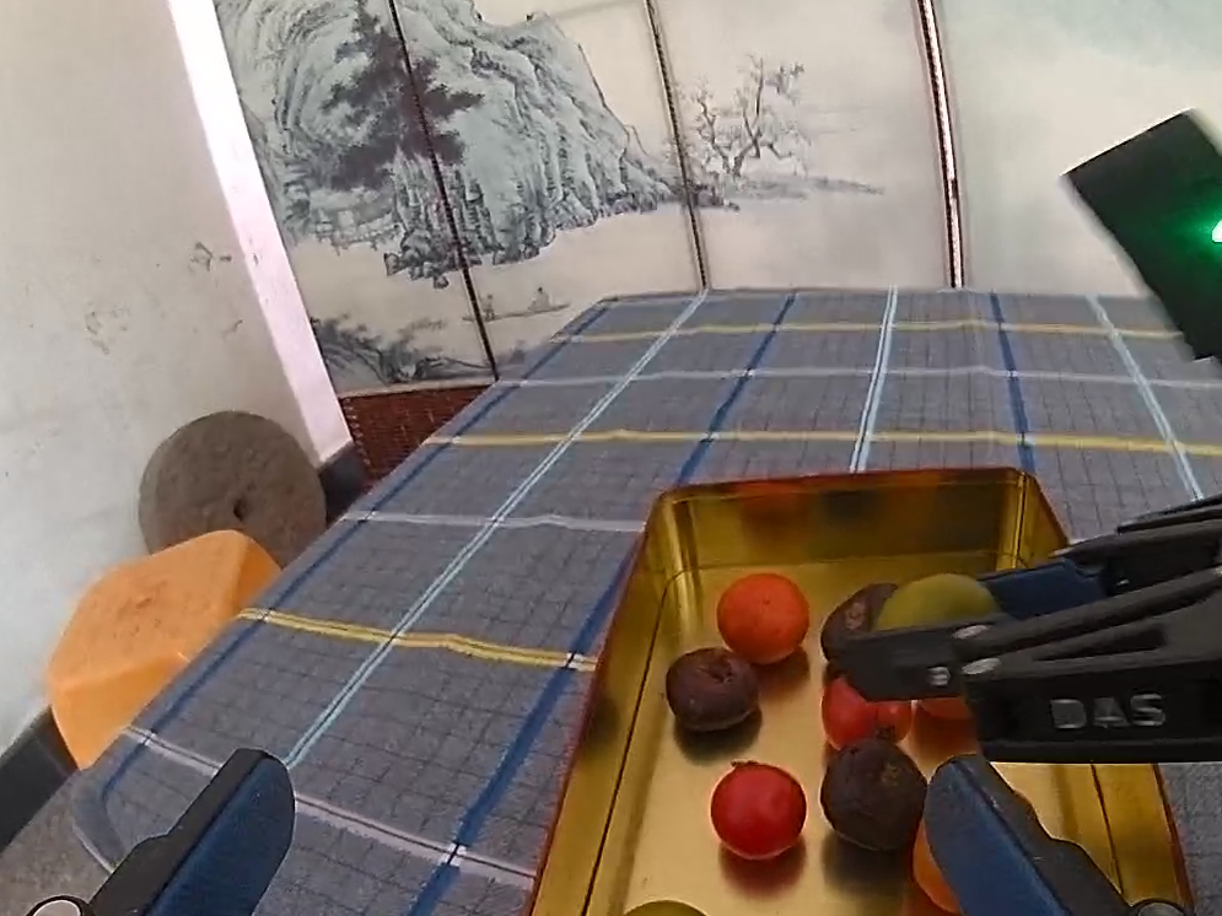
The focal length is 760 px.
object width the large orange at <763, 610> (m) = 0.04
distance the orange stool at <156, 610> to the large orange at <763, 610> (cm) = 79
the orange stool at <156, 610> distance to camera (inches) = 31
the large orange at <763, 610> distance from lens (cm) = 30
